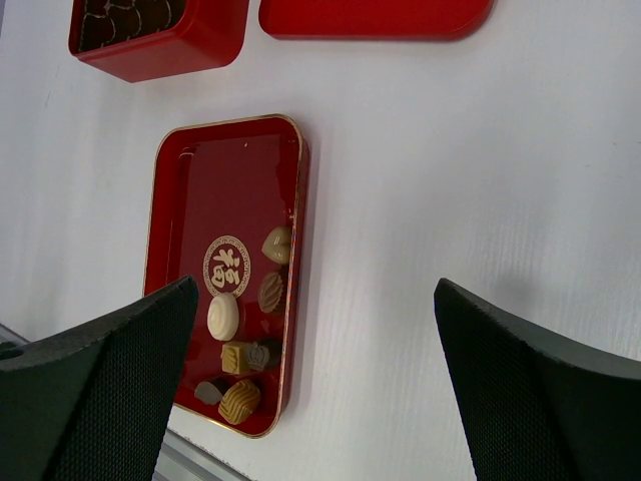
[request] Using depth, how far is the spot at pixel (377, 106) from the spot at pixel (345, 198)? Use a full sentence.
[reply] The Euclidean distance from the spot at pixel (377, 106) to the spot at pixel (345, 198) measures 67 mm.
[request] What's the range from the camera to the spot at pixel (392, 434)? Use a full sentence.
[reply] The spot at pixel (392, 434) is at a depth of 248 mm.
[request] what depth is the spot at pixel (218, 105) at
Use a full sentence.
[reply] Along the camera's viewing axis, the spot at pixel (218, 105) is 351 mm out.
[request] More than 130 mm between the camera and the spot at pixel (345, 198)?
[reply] yes
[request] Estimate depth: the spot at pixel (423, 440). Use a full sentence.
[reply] The camera is separated from the spot at pixel (423, 440) by 238 mm.
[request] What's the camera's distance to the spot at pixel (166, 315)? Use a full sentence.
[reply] The distance from the camera to the spot at pixel (166, 315) comes out to 120 mm.
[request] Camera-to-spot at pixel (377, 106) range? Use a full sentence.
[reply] The picture puts the spot at pixel (377, 106) at a depth of 269 mm.
